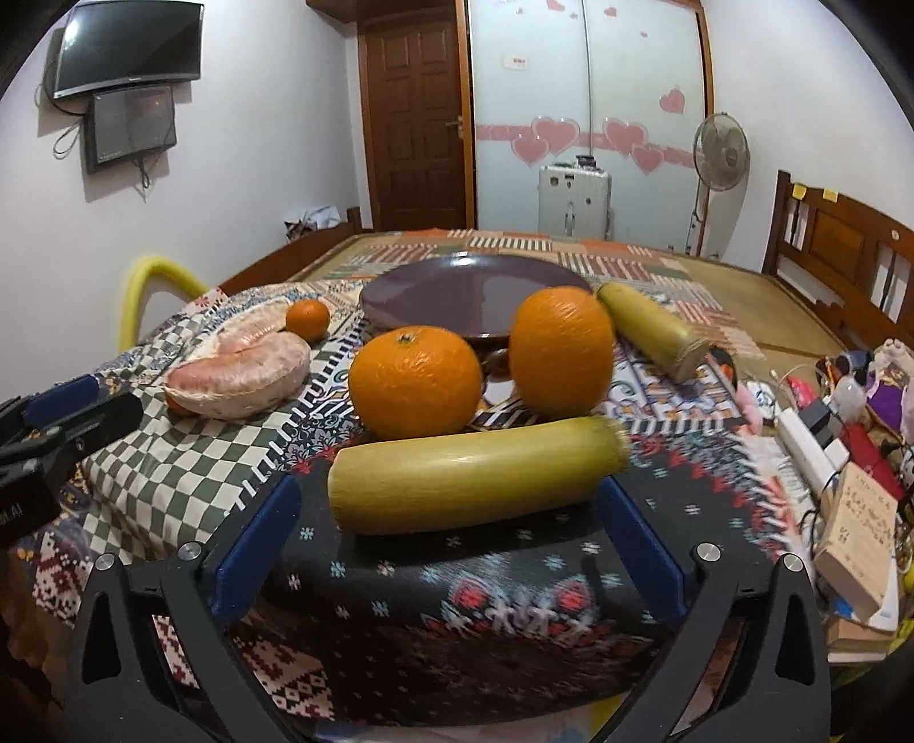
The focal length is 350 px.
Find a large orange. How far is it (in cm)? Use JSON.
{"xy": [414, 380], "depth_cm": 14.5}
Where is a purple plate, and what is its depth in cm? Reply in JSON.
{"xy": [471, 295], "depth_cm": 30.6}
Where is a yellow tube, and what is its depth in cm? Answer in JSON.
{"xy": [185, 279], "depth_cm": 109.5}
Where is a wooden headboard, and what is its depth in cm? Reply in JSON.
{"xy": [312, 248], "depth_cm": 108.8}
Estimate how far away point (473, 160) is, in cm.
180.4
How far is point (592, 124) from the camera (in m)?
1.527
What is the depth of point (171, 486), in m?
0.143
